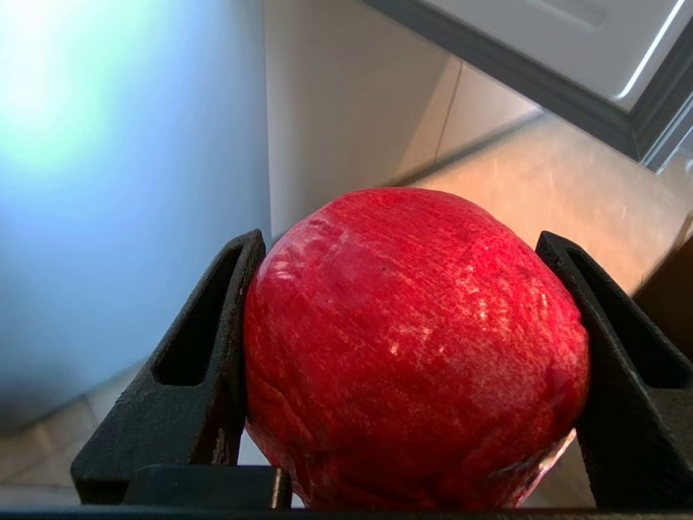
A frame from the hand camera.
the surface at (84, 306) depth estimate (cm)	81
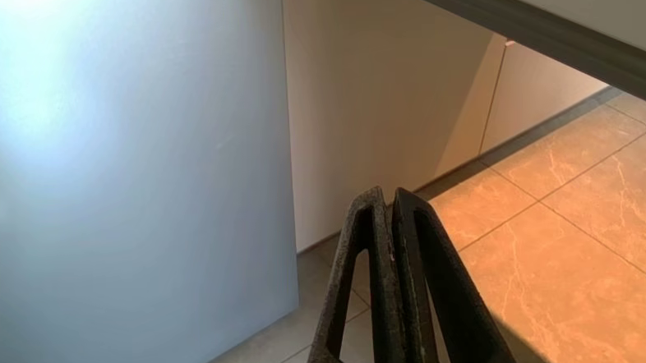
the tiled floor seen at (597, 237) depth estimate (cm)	130
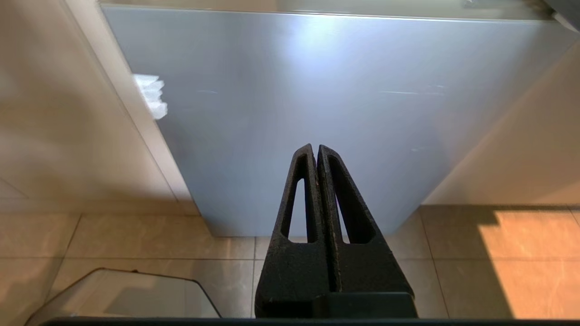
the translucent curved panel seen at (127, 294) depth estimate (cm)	70
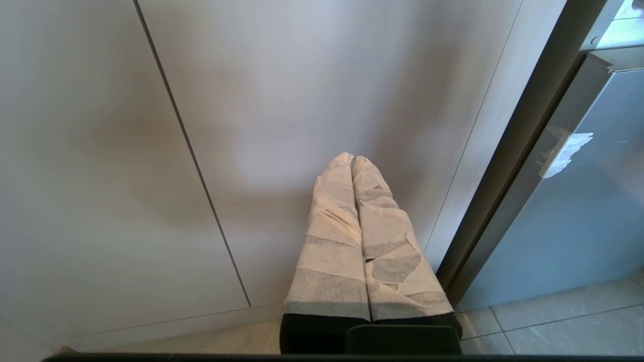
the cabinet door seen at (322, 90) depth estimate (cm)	44
